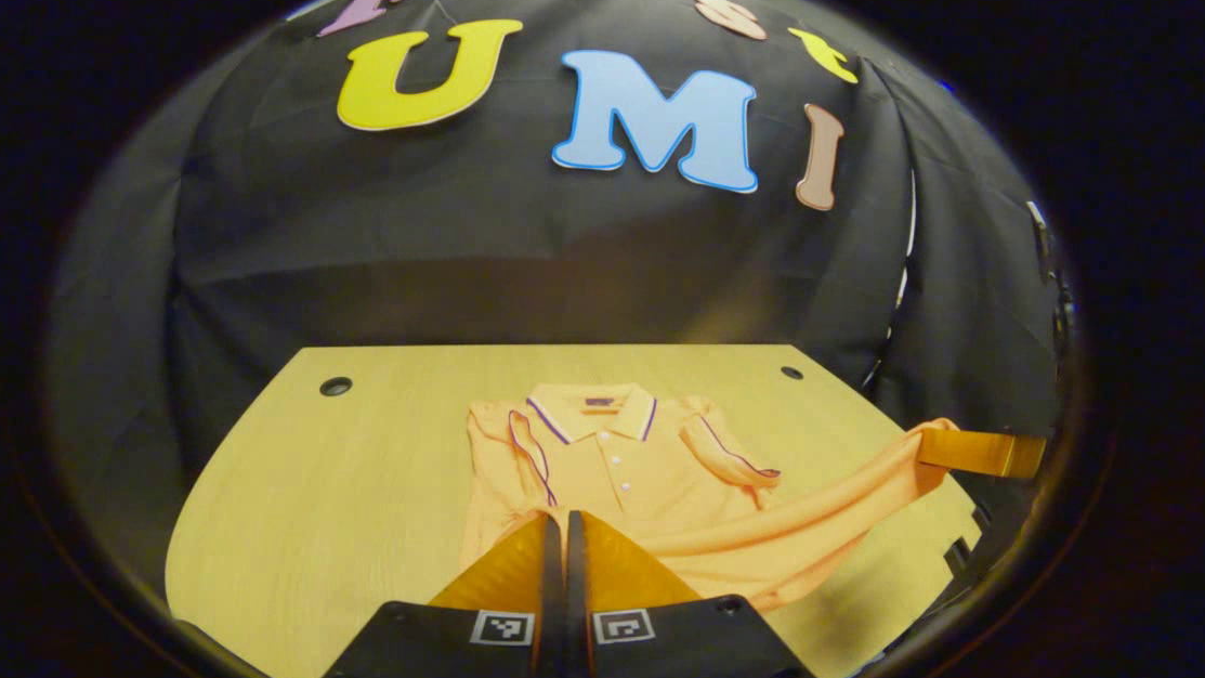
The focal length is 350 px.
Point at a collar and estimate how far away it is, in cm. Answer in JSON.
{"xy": [559, 401], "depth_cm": 48.0}
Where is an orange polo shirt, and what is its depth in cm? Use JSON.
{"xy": [612, 452], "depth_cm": 39.7}
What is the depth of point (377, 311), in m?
0.584
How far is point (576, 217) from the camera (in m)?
0.552
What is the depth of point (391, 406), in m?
0.447
